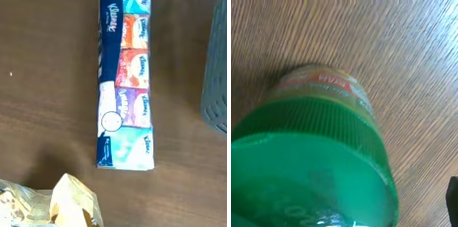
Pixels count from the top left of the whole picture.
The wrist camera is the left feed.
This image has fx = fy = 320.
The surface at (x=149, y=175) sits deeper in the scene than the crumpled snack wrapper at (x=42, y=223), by 0.087 meters.
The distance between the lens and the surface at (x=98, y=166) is 0.426 meters.
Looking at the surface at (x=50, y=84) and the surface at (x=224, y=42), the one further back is the surface at (x=50, y=84).
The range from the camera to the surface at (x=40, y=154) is 0.461 meters.
